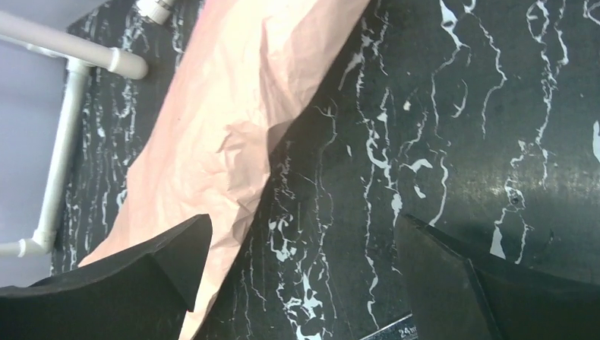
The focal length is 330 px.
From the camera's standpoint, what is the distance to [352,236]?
27.5 cm

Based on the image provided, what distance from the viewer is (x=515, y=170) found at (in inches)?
8.35

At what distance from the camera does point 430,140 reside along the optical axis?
0.805 ft

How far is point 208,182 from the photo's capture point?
29.0cm

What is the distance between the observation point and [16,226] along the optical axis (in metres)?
0.67

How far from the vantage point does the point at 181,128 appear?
1.056 feet

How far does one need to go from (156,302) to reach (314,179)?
21.7cm

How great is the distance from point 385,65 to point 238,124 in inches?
5.10

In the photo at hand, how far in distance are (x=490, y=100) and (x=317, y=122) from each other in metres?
0.14

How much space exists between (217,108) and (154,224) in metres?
0.17

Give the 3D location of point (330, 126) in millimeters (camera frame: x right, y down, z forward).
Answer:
(27, -39, 297)

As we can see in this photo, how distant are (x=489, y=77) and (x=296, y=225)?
19.7 centimetres

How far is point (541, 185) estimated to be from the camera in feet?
0.67

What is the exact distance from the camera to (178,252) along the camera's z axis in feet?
0.37

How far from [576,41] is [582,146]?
2.58 inches

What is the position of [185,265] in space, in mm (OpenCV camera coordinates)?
(-41, 34, 118)

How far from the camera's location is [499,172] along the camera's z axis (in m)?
0.22

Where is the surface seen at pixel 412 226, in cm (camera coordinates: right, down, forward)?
(4.3, 2.2, 12.5)

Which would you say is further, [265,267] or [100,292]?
[265,267]

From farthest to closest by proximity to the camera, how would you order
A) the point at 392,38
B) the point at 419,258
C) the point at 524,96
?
the point at 392,38 → the point at 524,96 → the point at 419,258

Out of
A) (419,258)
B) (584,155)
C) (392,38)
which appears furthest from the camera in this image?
(392,38)

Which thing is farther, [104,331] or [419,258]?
[419,258]
